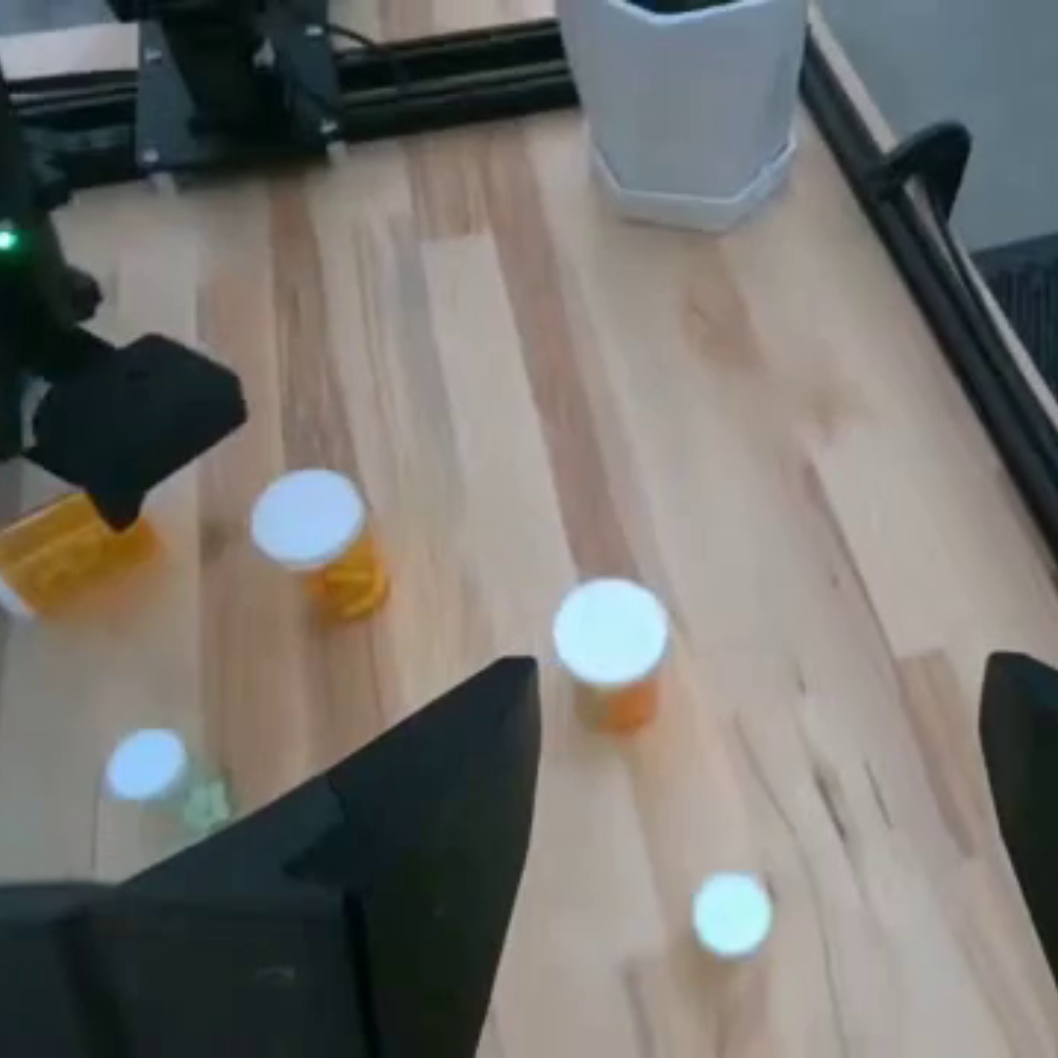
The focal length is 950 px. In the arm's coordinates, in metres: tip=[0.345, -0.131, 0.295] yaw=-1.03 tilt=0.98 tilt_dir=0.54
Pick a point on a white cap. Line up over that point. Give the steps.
White cap: at (307, 512)
Going straight down, the gripper lands at: (693, 1045)
Error right in the image ≈ -0.162 m
Error up in the image ≈ 0.188 m
Image right, in the arm's axes = (cos(yaw), sin(yaw)) = (cos(-1.03), sin(-1.03)) = (0.515, -0.857)
Image up, in the arm's axes = (-sin(yaw), cos(yaw)) = (0.857, 0.515)
Move = error right × image right + error up × image up = -0.162 × (0.515, -0.857) + 0.188 × (0.857, 0.515) = (0.078, 0.236) m
Goal = tip + move = (0.345, -0.131) + (0.078, 0.236) = (0.423, 0.105) m
Length of the move = √(0.078² + 0.236²) = 0.249 m
Lined up before the move (within 0.02 m)? 0.249 ≥ 0.02, so no
